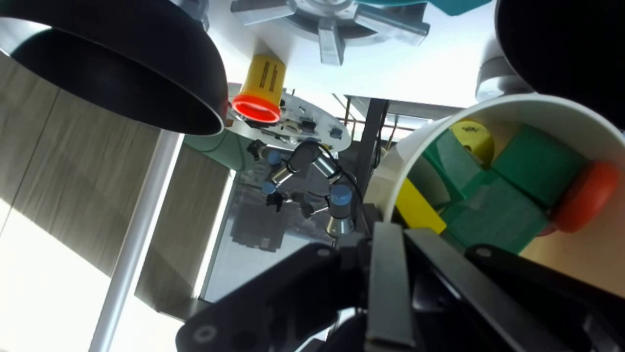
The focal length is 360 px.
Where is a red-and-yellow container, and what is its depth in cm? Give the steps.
Position in the image: (257, 100)
Endpoints: (254, 119), (262, 54)
Size in pixels = sqrt((262 - 254)^2 + (119 - 54)^2) = 65 px
Actual size ≈ 6.9 cm
Depth = focal length * actual size / size in pixels = 360 * 6.9 / 65 = 38.2 cm
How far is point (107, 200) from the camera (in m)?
2.41
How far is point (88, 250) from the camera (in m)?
2.36
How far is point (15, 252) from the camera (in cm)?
193.5
